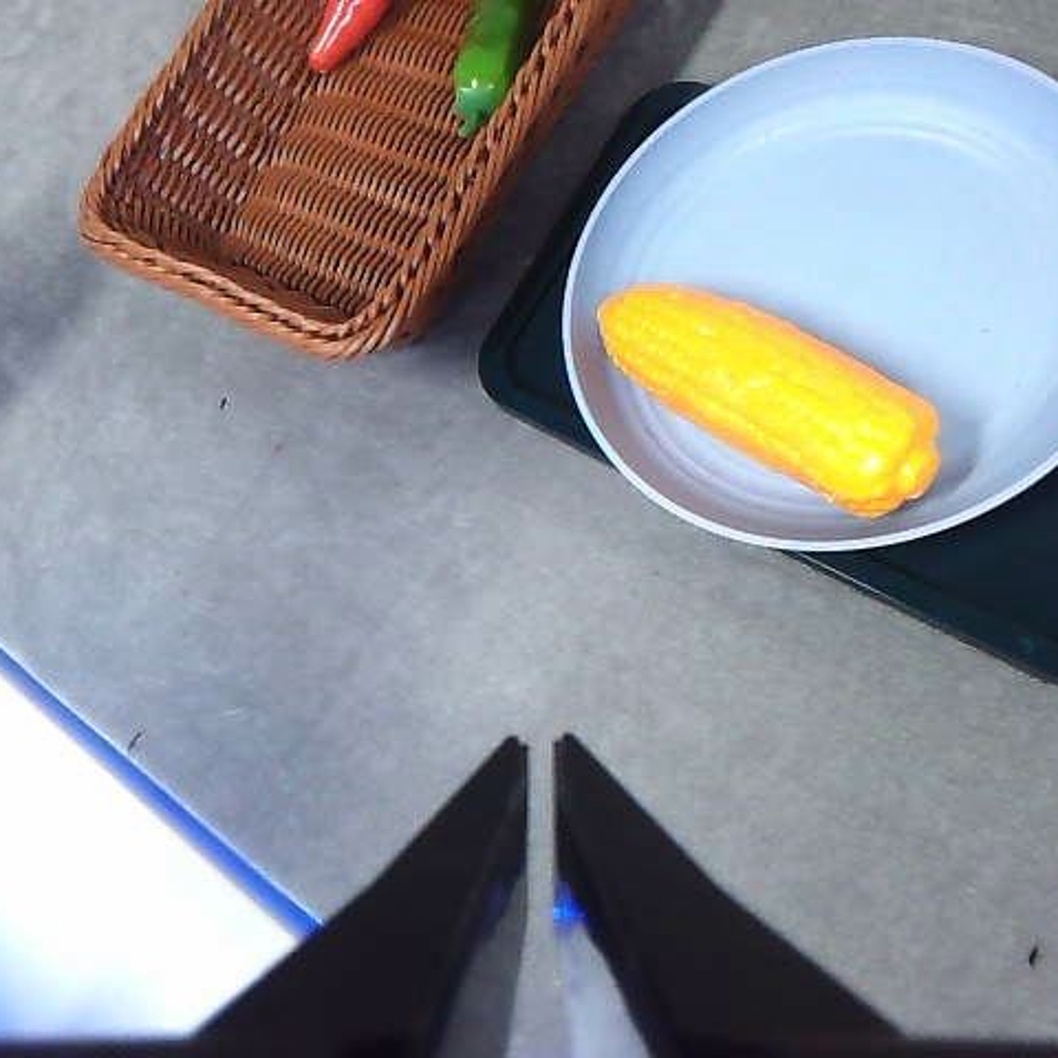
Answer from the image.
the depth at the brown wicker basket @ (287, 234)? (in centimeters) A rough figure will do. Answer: Approximately 47 cm.
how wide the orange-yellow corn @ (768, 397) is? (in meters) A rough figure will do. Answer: roughly 0.04 m
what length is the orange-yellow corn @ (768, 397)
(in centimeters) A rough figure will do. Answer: About 13 cm, I think.
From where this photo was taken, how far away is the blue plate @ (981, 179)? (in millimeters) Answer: About 366 mm from the camera.
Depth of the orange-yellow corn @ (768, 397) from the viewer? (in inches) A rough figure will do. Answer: Roughly 13 in from the viewpoint.
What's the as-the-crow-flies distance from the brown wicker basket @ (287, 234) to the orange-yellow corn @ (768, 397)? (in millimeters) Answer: That's roughly 264 mm.
